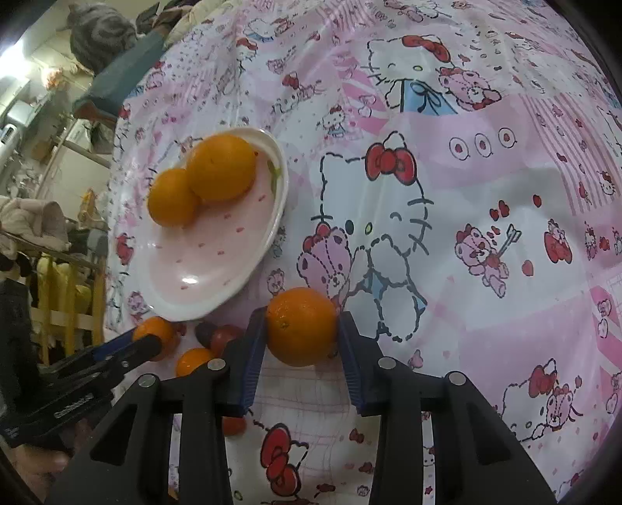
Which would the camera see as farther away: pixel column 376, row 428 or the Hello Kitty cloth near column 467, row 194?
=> Hello Kitty cloth near column 467, row 194
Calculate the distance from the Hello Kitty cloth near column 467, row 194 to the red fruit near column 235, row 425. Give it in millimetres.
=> 228
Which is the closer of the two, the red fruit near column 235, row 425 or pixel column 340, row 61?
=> red fruit near column 235, row 425
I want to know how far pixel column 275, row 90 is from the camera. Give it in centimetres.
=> 22.8
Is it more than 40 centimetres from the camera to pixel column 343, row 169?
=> No
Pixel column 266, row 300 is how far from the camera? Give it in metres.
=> 0.168
